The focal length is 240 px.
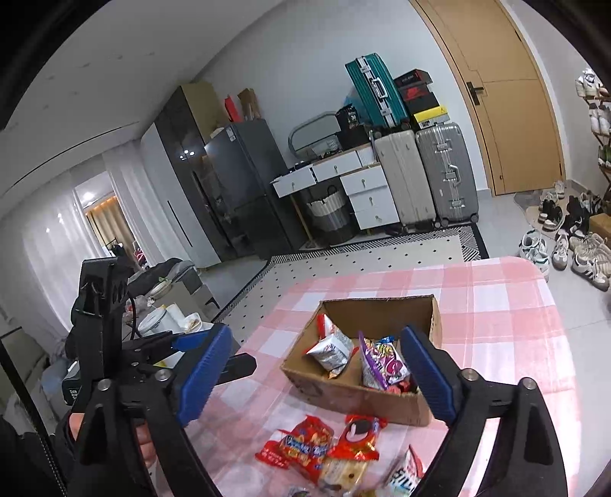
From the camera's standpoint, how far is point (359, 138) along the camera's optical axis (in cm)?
159.3

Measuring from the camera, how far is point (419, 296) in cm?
30.1

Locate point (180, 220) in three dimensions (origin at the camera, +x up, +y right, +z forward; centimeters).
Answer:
(65.0, -197.8, 294.5)

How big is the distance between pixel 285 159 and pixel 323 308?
7.694 feet

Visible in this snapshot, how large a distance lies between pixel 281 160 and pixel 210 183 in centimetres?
88.9

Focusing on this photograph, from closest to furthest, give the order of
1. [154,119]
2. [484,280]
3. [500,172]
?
[484,280], [500,172], [154,119]

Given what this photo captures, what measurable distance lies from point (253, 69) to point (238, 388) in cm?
286.4

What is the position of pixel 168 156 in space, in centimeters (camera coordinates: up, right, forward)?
(142.9, -194.3, 239.5)

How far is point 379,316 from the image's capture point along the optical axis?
1.155ft

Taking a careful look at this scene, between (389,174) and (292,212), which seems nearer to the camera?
(389,174)

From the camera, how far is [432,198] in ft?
5.124

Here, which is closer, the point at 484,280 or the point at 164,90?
the point at 484,280

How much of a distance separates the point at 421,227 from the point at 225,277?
218.1cm

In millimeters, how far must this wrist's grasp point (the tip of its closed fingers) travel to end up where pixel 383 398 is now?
142

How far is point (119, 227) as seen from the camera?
322.9 centimetres

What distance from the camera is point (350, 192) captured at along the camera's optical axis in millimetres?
1798

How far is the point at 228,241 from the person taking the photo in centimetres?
289.4

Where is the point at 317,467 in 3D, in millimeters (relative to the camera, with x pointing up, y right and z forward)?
(-234, 1, 197)

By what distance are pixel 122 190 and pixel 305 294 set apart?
347.7 cm

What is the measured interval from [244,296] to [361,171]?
1.401 meters

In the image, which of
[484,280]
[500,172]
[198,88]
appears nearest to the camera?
[484,280]

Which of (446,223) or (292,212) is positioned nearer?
(446,223)

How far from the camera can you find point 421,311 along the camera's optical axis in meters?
0.308

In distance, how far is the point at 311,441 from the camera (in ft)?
0.696

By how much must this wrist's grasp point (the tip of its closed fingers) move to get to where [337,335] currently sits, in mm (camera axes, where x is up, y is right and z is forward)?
(-67, 30, 208)

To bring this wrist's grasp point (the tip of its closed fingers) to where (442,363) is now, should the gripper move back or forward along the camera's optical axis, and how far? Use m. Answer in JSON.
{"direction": "back", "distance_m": 0.051}

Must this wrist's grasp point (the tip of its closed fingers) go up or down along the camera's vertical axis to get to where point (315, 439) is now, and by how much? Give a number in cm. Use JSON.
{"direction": "down", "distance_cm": 16.0}
